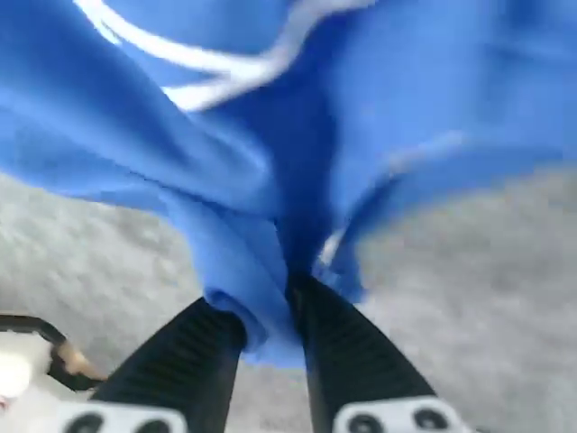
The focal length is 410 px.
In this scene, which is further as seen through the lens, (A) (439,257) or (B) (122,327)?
(B) (122,327)

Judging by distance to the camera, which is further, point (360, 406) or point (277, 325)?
point (277, 325)

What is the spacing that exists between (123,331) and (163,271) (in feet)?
0.16

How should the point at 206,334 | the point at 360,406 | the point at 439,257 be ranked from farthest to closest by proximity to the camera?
the point at 439,257
the point at 206,334
the point at 360,406

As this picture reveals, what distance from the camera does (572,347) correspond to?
0.16 meters

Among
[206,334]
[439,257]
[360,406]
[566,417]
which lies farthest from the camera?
[566,417]

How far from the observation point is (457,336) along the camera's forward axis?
165mm

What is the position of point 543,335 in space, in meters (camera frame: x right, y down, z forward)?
(0.100, 0.047, 0.158)

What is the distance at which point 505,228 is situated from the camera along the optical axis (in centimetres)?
13.6

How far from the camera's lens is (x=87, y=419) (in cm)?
7.2

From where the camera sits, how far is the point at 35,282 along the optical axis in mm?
189

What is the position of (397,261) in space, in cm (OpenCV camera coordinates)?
(4.1, 1.8, 15.0)

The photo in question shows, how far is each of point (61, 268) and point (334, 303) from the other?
5.08 inches

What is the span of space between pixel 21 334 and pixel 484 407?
23.0 centimetres

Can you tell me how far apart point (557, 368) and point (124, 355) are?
198mm

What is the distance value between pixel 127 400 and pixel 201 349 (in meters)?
0.02

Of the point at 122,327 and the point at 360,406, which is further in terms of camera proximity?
the point at 122,327

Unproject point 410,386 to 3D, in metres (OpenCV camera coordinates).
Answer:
(0.026, 0.035, 0.084)

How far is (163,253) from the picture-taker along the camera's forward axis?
0.17m

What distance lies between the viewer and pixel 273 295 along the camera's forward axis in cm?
12.3

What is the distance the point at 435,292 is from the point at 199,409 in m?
0.10

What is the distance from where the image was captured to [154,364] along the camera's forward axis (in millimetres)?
90

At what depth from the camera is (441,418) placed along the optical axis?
0.07 meters
